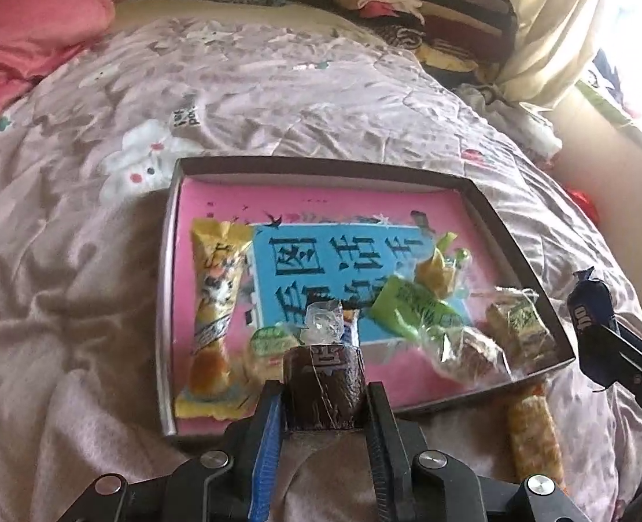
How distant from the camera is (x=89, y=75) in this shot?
458 mm

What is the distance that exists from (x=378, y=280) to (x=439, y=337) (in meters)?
0.079

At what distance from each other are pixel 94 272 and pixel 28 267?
5.8 cm

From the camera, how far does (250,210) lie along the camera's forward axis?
0.295 m

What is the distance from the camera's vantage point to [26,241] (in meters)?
0.201

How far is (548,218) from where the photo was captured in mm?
432

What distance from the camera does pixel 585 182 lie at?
53.20 inches

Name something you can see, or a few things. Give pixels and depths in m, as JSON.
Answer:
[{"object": "yellow snack bag", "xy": [214, 308], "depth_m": 0.186}, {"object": "dark brown wrapped cake", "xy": [324, 383], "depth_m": 0.109}, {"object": "green packet", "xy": [409, 308], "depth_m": 0.255}, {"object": "quilt", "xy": [45, 308], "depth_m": 0.188}]

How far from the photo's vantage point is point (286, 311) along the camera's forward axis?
24.1 cm

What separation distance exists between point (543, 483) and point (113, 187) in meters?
0.334

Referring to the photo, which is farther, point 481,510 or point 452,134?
point 452,134

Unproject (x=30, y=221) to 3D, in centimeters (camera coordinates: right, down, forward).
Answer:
(-24.2, -4.1, 22.5)

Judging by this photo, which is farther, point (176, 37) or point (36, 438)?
point (176, 37)

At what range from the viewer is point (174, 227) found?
0.256 metres

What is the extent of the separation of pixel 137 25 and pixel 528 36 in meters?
1.667

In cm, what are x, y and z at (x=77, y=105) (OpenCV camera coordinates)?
(-34.0, -23.0, 38.2)

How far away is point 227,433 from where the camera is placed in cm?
8.8
